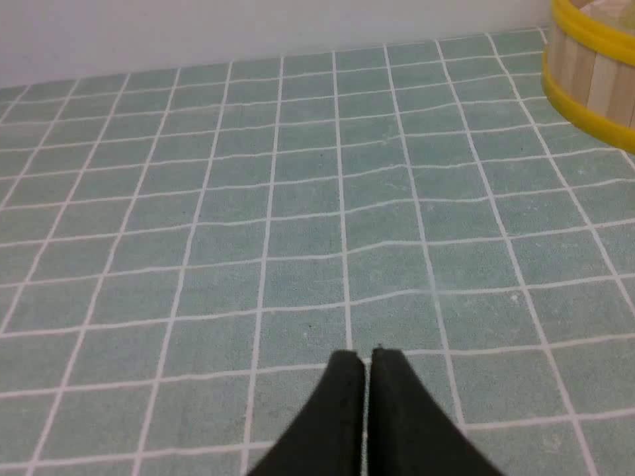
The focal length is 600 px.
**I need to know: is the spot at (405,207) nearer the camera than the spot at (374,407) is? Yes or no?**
No.

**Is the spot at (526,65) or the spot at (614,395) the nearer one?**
It's the spot at (614,395).

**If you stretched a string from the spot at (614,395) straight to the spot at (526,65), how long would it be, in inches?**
The distance is about 12.7in.

